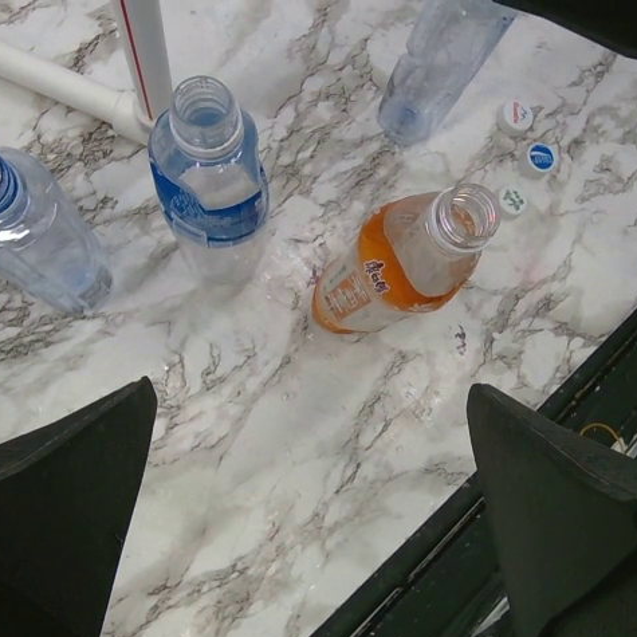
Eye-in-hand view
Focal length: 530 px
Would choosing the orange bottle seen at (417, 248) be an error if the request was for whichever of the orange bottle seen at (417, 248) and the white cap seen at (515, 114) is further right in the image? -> yes
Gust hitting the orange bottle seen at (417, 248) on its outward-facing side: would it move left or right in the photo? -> left
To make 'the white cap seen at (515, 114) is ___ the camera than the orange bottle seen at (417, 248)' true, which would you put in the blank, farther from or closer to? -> farther from
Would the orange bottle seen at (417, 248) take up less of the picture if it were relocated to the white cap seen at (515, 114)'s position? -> yes
